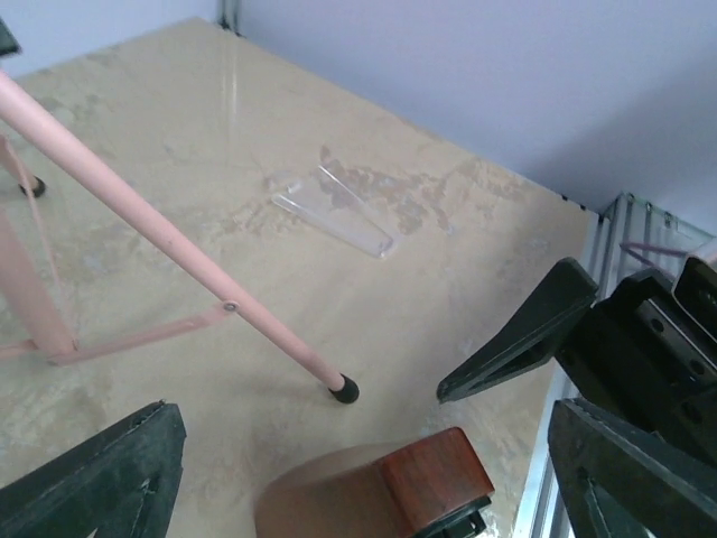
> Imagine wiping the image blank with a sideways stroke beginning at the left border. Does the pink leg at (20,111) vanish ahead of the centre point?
Yes
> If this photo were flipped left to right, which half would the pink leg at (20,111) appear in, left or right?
Right
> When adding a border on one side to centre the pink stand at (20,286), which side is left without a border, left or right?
Right
